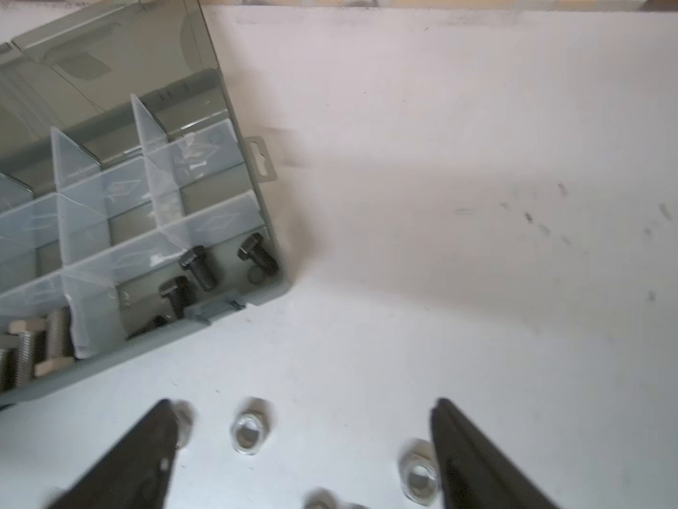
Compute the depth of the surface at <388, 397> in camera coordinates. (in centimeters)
about 24.4cm
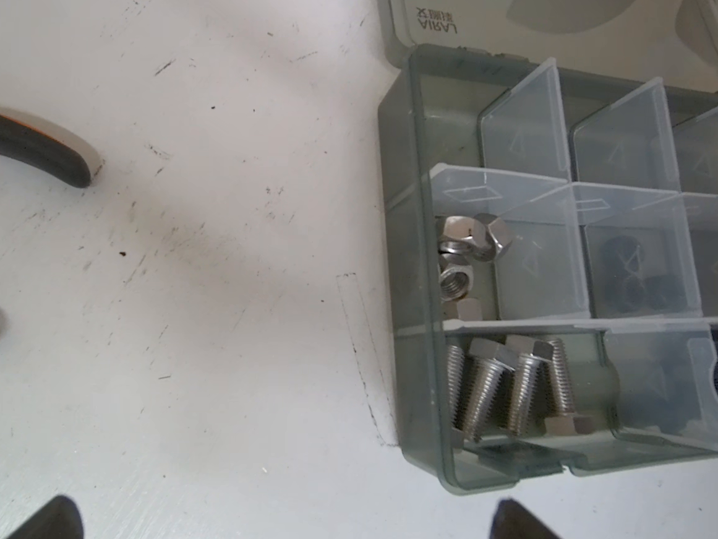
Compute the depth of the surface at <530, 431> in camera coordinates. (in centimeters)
about 24.6cm
